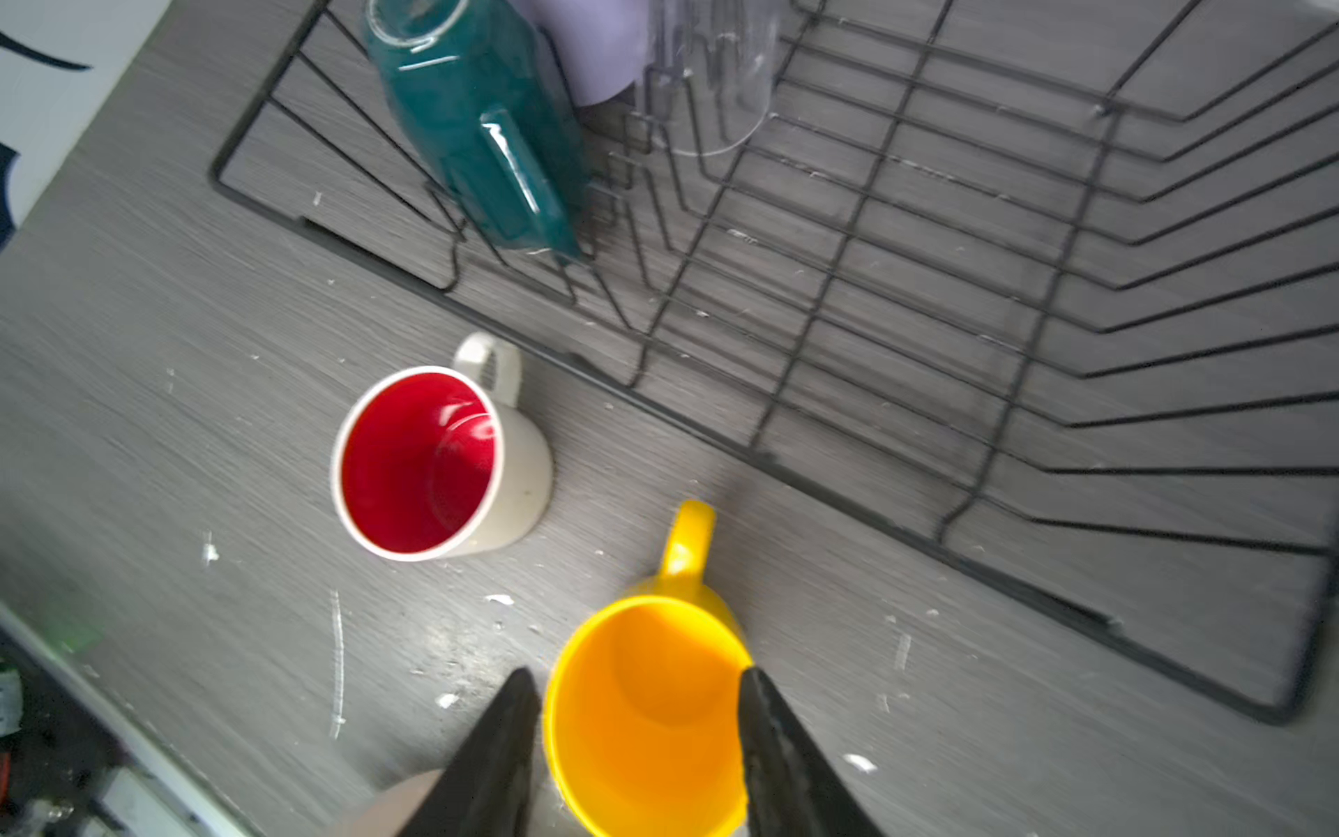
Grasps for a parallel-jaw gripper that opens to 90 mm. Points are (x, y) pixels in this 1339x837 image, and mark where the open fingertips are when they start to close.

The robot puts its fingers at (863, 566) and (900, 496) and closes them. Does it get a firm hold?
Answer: Yes

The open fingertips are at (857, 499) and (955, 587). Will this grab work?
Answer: No

